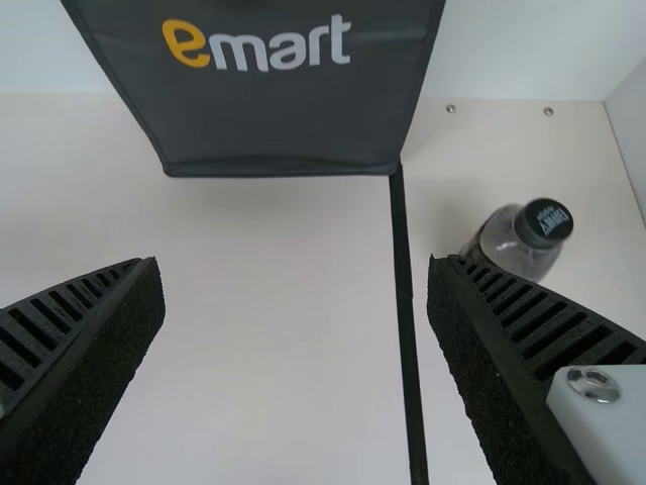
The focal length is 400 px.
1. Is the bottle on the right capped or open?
Capped
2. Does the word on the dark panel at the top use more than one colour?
Yes, its first letter is yellow-orange and the rest are white.
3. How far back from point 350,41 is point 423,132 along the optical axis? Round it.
Around 22 cm.
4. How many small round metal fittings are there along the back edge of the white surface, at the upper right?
There are two small round metal fittings.
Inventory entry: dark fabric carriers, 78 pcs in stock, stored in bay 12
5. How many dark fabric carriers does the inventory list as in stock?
78 pcs
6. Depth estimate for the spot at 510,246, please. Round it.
Around 33 cm.
